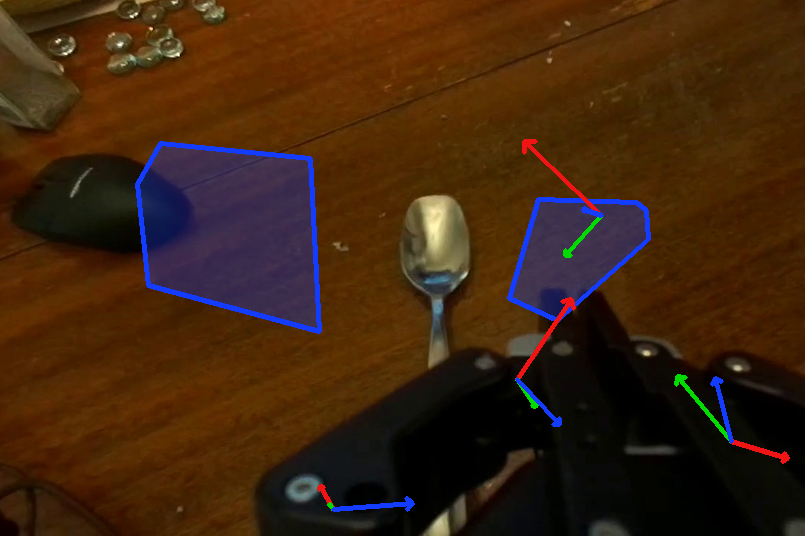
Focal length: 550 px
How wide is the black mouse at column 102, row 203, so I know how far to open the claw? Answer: 5.9 centimeters
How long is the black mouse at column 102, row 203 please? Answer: 9.6 centimeters
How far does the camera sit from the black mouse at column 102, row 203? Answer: 32.1 centimeters
